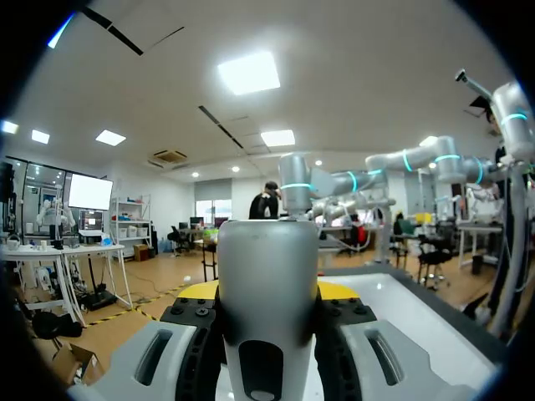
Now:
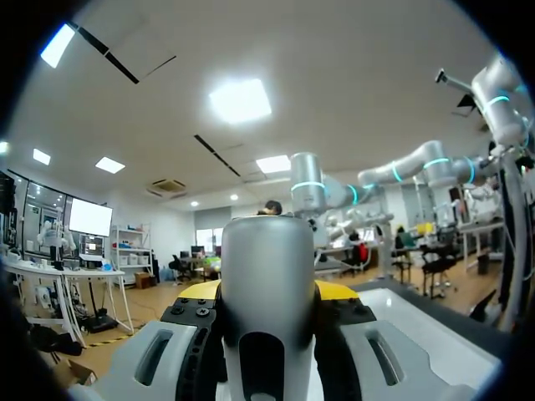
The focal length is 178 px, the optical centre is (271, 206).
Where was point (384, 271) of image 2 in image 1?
[382, 256]
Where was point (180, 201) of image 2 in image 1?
[181, 172]
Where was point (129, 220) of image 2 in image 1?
[128, 192]
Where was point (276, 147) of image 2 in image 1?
[282, 122]
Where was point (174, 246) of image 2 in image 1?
[173, 217]
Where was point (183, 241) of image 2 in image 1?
[182, 211]
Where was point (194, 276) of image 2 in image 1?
[192, 247]
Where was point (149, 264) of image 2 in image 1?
[148, 236]
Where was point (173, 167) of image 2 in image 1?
[175, 138]
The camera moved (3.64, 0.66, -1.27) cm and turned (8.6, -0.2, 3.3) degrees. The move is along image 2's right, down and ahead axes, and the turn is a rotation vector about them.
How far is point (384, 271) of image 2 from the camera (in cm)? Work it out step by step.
Same point in image 1: (382, 256)
Lens distortion: too large to triangulate
Depth: about 186.0 cm
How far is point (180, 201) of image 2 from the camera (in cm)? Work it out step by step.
Same point in image 1: (181, 172)
Lens distortion: too large to triangulate
Depth: about 482.1 cm
